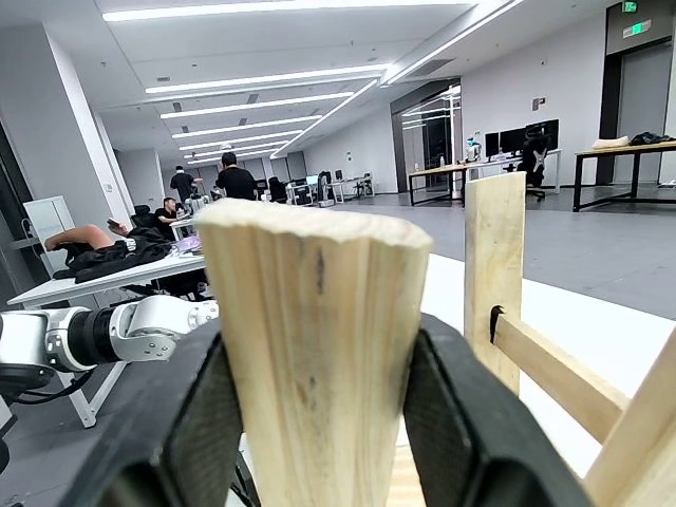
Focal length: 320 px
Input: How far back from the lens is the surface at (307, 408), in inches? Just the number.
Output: 3.0
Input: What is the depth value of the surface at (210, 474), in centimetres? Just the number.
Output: 6.6
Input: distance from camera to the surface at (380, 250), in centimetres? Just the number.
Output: 6.3
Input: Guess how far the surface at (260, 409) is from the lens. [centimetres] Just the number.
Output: 7.7
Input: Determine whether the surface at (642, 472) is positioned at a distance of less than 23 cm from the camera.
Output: yes
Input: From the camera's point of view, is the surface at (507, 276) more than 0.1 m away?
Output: yes
